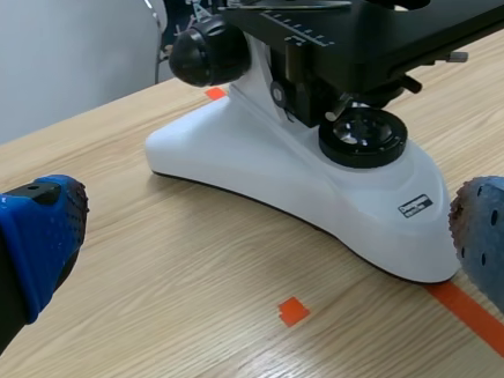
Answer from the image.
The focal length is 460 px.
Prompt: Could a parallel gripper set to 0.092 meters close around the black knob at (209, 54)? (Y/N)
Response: Y.

